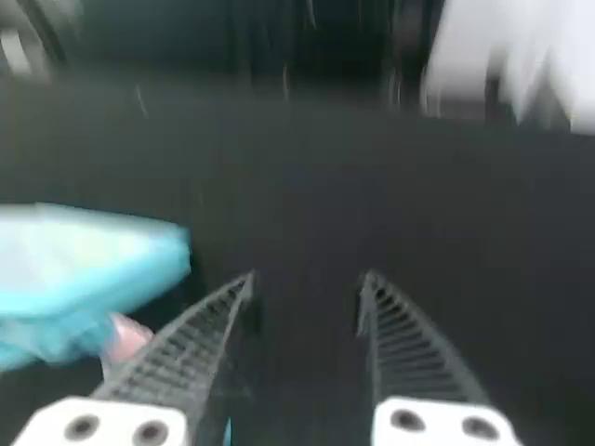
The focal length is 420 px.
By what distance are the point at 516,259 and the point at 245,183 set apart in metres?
0.210

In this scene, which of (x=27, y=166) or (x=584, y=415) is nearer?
(x=584, y=415)

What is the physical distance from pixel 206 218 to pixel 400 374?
0.263 meters

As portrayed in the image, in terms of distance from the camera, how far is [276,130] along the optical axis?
389 millimetres

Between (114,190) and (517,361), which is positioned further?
(114,190)

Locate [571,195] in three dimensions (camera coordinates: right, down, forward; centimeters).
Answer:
(20.8, -1.8, 31.5)

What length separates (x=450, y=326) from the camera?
265 mm

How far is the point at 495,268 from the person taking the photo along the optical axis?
28.5 centimetres

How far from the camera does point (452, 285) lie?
0.281m

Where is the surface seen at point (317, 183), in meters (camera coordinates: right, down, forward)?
(0.021, -0.030, 0.345)

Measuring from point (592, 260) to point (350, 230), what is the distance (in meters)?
0.162

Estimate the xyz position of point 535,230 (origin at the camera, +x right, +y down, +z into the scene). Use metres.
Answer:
(0.172, 0.007, 0.300)

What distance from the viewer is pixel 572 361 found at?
245mm

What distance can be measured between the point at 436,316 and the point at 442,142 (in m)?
0.161

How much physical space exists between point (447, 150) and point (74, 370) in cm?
31.9

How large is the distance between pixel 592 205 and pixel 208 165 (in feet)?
0.988

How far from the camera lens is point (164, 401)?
0.267ft

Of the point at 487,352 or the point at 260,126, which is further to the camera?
the point at 260,126

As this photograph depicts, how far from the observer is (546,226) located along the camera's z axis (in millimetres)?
301

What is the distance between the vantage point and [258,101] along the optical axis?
16.42 inches

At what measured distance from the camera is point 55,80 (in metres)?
0.474
